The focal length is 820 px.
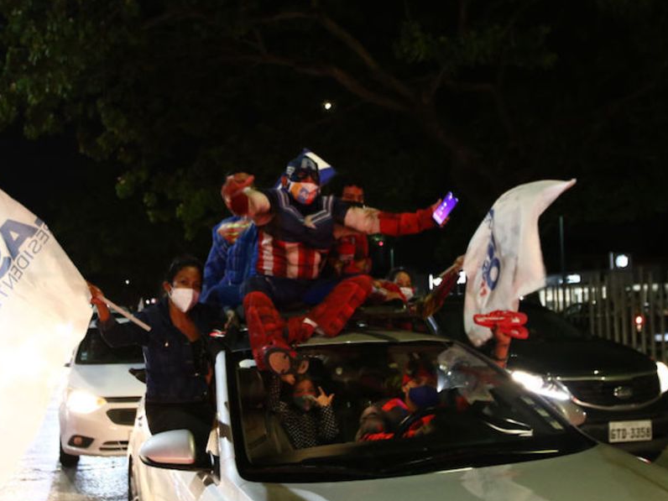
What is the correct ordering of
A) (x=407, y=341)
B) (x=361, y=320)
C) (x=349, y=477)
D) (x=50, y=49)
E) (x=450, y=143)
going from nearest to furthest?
(x=349, y=477)
(x=407, y=341)
(x=361, y=320)
(x=50, y=49)
(x=450, y=143)

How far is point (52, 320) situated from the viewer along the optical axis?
148 inches

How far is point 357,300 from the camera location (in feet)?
14.5

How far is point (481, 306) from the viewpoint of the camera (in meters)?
4.92

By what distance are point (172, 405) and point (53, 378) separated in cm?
146

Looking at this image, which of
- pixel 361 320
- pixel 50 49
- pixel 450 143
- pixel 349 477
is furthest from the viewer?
pixel 450 143

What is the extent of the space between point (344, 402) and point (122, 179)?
11.6 m

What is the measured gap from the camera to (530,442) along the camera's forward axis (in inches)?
134

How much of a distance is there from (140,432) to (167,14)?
8720 mm

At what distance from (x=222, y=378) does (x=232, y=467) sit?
23.9 inches

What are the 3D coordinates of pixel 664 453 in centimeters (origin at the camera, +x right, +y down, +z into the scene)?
(330, 203, 834)

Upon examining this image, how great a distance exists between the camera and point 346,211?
197 inches

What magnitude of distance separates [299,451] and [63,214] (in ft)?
137

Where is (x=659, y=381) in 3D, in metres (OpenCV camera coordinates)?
(2.87, 1.16, 7.38)

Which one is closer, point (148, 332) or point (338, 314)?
point (338, 314)

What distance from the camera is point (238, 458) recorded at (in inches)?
124

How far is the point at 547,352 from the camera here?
7.66m

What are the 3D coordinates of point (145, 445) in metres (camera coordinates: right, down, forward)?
(-0.78, 0.81, 3.35)

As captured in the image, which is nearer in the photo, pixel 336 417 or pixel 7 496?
pixel 336 417

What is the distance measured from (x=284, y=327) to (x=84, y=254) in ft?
136

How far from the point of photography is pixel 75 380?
7.76 m

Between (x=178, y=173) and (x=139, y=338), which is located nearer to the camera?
(x=139, y=338)

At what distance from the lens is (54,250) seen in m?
3.94
